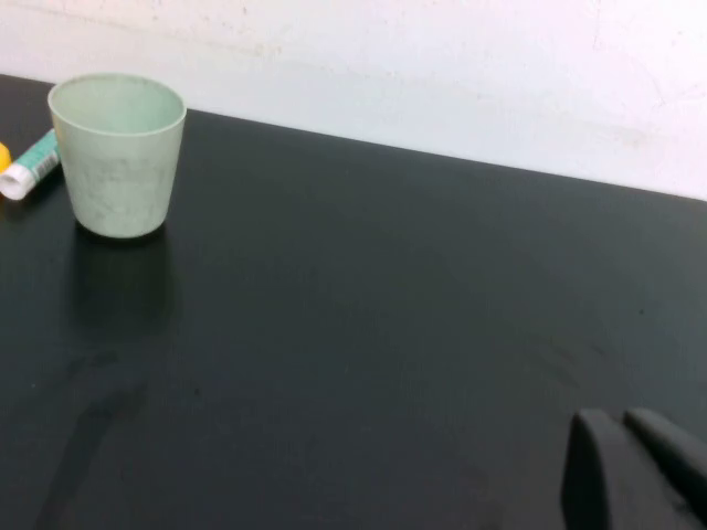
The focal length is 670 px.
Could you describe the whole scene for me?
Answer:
A mostly empty, dark, slightly shiny table sits against a whitish wall with some marks on it. Toward the left is a pale green cup, with a teal and white tube-like item and a bit of something yellow at the left edge. Dark gripper fingers reach in from the lower right corner.
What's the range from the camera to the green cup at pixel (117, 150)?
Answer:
0.40 m.
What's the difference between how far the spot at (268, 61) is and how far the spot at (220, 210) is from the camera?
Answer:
0.09 m.
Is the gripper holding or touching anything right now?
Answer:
No, it doesn't appear to be holding or touching anything.
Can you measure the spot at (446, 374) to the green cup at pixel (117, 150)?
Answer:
0.24 m.
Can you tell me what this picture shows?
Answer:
A pale green cup stands on a dark tabletop near a whitish wall, with a tube-like item beside it and dark gripper fingers at the lower right.
